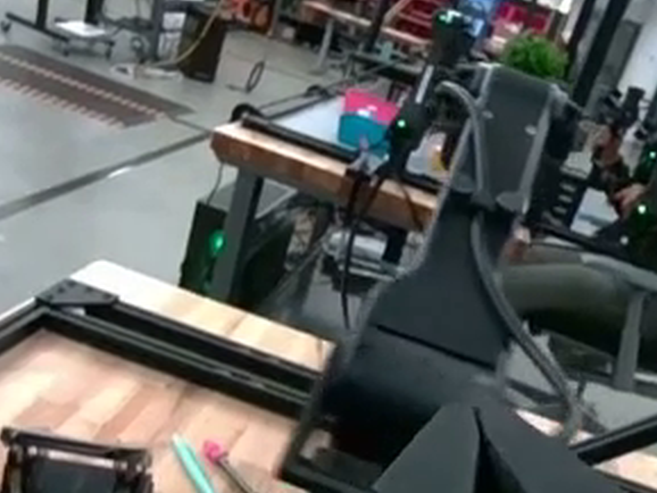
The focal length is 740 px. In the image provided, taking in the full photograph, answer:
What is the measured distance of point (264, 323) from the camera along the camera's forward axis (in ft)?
2.904

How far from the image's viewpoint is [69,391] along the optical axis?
2.242ft

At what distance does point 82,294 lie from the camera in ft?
2.686

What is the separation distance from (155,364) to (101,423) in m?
0.109

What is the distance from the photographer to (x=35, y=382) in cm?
68.5

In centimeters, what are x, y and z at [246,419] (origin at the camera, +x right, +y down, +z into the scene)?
(-7.7, 16.7, 71.2)

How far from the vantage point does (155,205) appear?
3.582m

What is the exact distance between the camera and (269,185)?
1.999 meters

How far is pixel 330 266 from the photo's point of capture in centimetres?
280.9

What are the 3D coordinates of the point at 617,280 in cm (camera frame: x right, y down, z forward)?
(70.3, 8.1, 172.2)

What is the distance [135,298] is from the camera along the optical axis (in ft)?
2.829

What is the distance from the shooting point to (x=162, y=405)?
2.295 feet

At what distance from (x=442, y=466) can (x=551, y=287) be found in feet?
5.705

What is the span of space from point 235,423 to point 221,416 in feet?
0.052

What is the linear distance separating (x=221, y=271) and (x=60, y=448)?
1.554 metres

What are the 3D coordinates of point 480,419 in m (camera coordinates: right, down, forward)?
(0.020, 0.023, 0.094)
